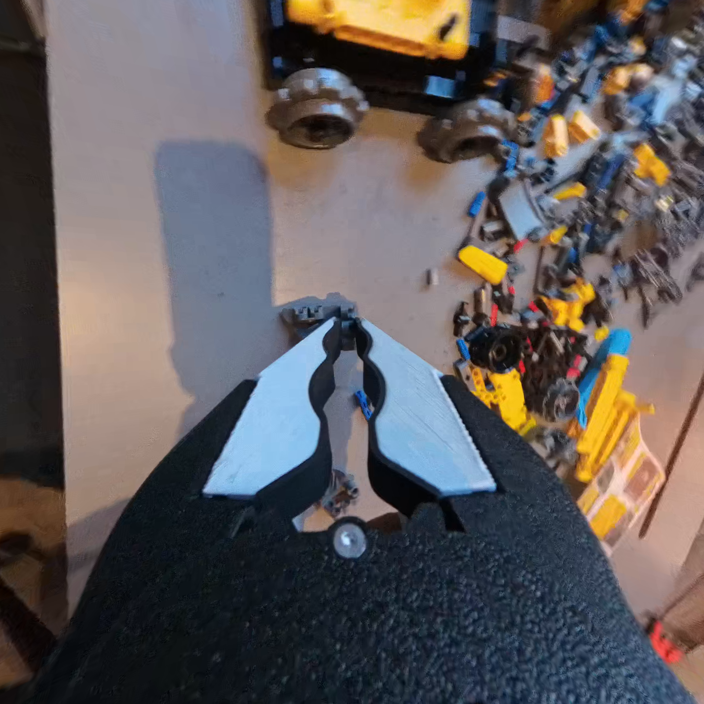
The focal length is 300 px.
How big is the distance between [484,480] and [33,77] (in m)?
0.295

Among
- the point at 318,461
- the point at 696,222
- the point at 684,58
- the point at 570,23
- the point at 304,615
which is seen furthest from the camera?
the point at 696,222

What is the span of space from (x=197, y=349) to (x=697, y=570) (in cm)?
399.8

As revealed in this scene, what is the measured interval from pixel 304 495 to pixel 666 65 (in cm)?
35.6

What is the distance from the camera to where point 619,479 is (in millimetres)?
331

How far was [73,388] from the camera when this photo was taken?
0.450 feet

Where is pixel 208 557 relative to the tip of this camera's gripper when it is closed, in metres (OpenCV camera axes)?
(-0.024, 0.048, -0.103)

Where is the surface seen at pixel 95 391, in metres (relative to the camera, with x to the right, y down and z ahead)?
(-0.122, 0.019, 0.140)

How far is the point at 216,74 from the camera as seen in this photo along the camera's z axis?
129mm

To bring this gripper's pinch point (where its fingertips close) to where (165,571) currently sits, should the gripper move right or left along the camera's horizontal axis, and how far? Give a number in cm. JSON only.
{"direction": "left", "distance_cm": 3.2}

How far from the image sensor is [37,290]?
184 millimetres

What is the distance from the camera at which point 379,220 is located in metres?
0.169

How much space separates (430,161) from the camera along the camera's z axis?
172 millimetres

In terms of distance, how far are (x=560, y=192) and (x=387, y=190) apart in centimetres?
13.4

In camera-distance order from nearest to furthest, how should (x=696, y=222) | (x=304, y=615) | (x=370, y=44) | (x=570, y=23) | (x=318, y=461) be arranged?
(x=304, y=615) < (x=318, y=461) < (x=370, y=44) < (x=570, y=23) < (x=696, y=222)

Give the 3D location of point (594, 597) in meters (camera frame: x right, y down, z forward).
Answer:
(0.040, 0.040, 0.048)

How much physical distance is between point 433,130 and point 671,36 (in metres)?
0.210

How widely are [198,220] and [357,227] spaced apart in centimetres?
8.1

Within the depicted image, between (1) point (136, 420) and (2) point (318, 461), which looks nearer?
(2) point (318, 461)

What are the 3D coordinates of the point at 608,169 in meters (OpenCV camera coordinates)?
(0.181, -0.129, 0.208)

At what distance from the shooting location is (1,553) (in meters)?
0.702

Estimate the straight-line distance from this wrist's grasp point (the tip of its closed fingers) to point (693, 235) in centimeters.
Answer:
33.8

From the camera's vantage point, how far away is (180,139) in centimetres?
13.0

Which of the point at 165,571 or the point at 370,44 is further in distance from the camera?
the point at 370,44

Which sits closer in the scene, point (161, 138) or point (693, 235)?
point (161, 138)

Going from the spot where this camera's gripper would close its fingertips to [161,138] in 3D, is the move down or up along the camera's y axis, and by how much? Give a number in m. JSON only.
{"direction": "up", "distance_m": 0.078}

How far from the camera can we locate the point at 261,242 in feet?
0.493
